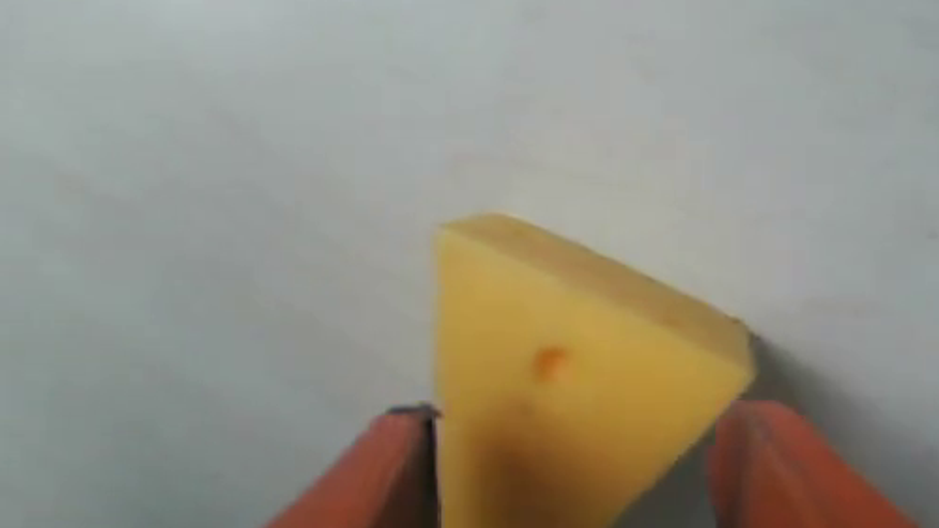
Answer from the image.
gripper advance needed to reach the cheese at <560, 380> (centimetres):
2.0
side offset from the fingertips to the cheese at <560, 380> (centimetres):
left by 0.4
